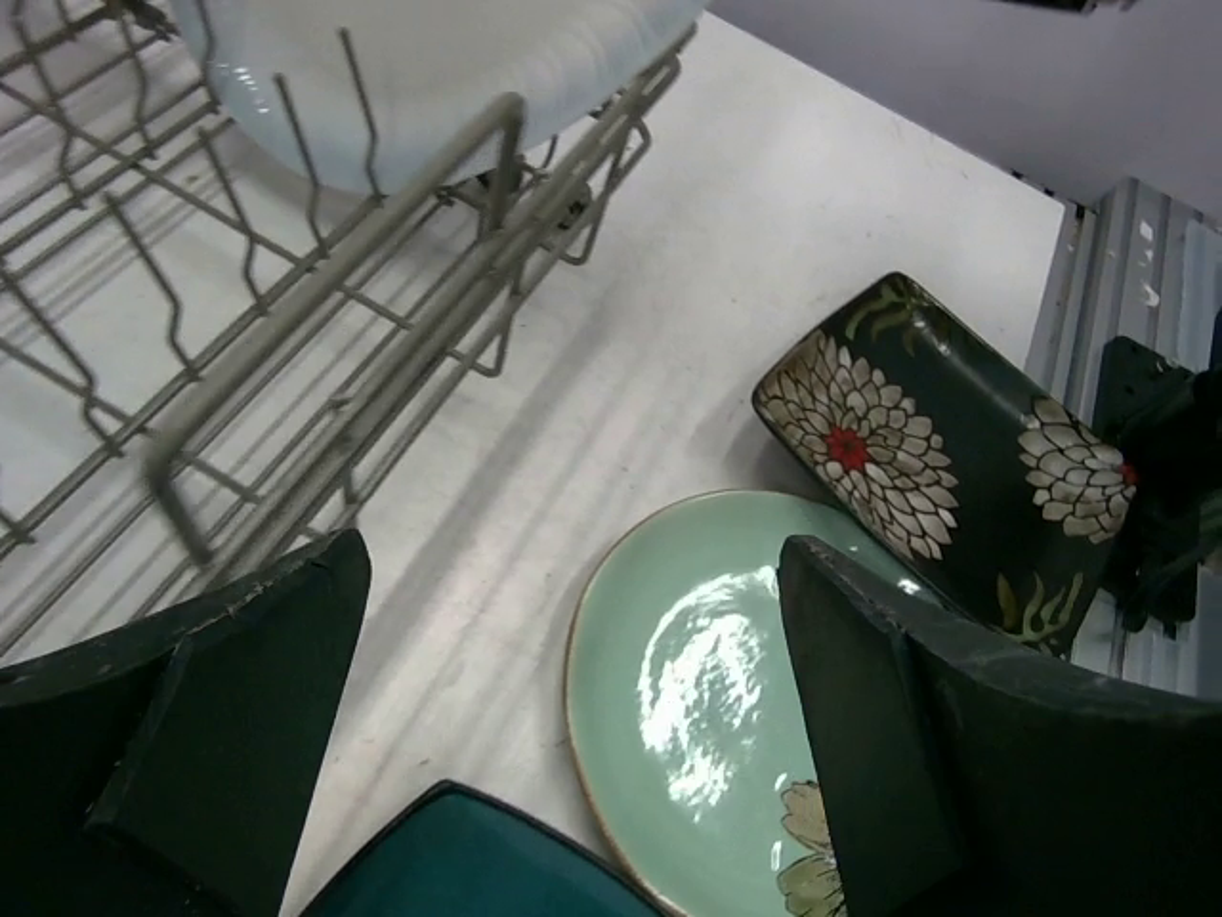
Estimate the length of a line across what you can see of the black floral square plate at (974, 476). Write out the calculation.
True size ≈ 19.3 cm
Edge pixels: (807, 337), (1099, 581)
Size in pixels = sqrt((1099 - 807)^2 + (581 - 337)^2) = 381 px
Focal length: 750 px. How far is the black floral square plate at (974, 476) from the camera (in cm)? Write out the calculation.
Depth = focal length * true size / size in pixels = 750 * 19.3 / 381 = 38.0 cm
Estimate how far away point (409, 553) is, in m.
0.341
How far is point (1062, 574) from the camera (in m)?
0.384
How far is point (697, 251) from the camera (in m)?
0.471
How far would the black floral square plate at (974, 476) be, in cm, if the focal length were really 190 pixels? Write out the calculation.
Depth = focal length * true size / size in pixels = 190 * 19.3 / 381 = 9.6 cm
